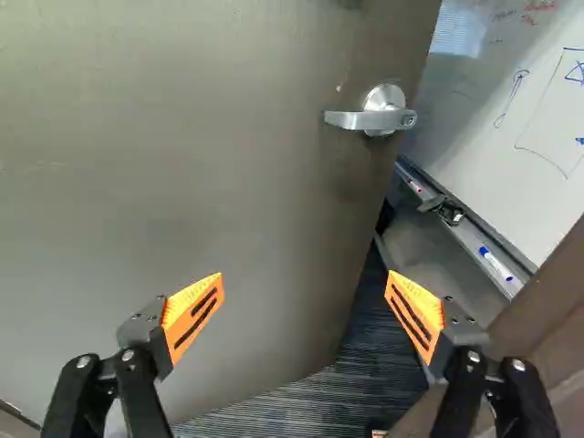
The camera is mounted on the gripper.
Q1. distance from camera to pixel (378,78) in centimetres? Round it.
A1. 37

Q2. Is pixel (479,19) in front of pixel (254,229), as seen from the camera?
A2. no

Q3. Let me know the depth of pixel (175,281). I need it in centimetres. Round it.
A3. 45

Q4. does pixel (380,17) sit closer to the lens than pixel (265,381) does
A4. yes

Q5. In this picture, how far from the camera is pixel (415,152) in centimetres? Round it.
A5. 106

